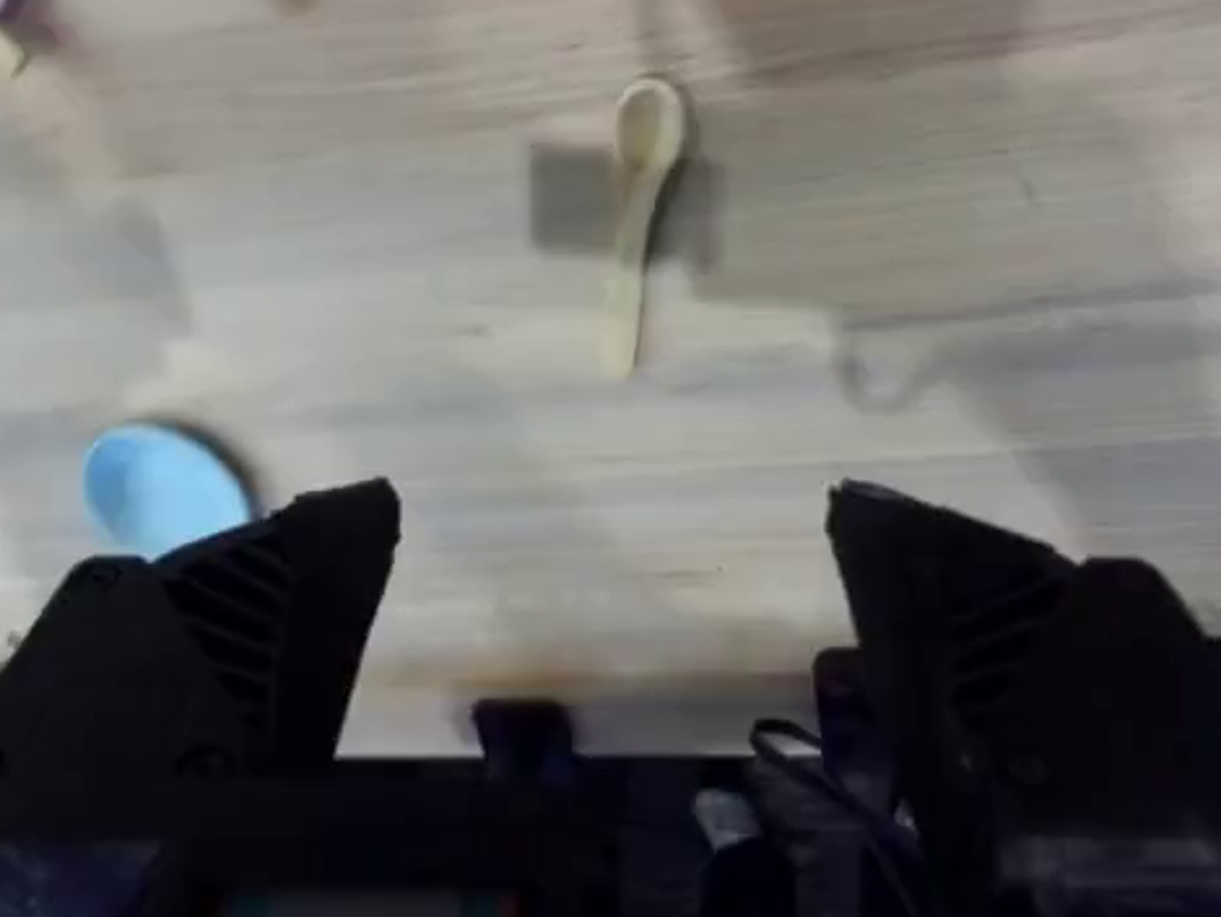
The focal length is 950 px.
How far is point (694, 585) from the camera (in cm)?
42.1
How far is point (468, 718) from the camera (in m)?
0.488
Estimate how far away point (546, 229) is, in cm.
34.5
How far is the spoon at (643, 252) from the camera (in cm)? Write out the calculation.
Real size ≈ 10.0 cm
Endpoints: (638, 353), (654, 78)
Apparent size = √((654 - 638)² + (353 - 78)²) = 275 px
Distance from the camera = focal length · real size / apparent size = 950 · 10.0 / 275 = 34.5 cm
